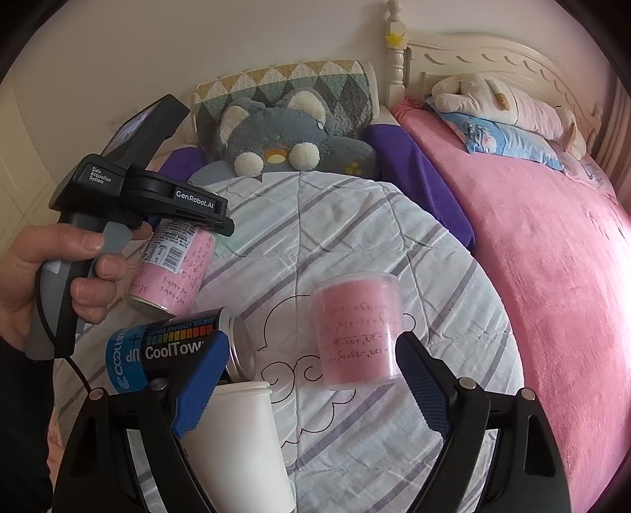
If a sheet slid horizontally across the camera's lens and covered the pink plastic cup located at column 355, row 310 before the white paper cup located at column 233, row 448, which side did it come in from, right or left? right
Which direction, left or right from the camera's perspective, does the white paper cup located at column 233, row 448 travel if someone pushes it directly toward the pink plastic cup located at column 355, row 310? right
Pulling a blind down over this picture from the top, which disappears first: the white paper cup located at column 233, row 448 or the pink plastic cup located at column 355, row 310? the pink plastic cup
